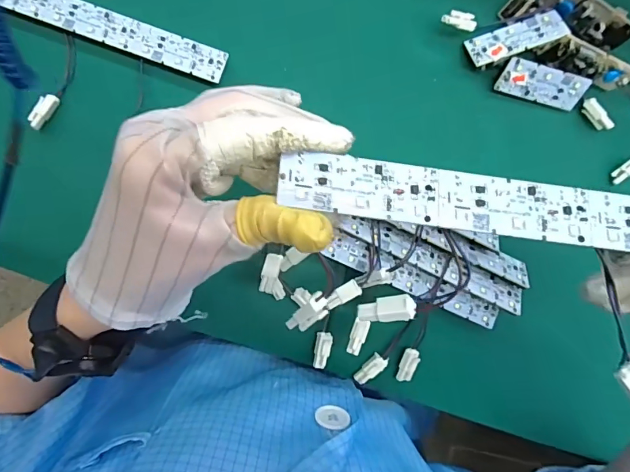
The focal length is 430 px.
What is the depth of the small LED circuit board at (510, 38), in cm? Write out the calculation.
Edges: (468, 57), (564, 21)
Actual size ≈ 7.4 cm
Size in pixels = √((564 − 468)² + (57 − 21)²) = 103 px
Depth = focal length × actual size / size in pixels = 430 × 7.4 / 103 = 30.9 cm
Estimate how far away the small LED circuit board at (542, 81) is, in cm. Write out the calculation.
Edges: (500, 73), (582, 98)
Actual size ≈ 6.3 cm
Size in pixels = √((582 − 500)² + (98 − 73)²) = 86 px
Depth = focal length × actual size / size in pixels = 430 × 6.3 / 86 = 31.5 cm
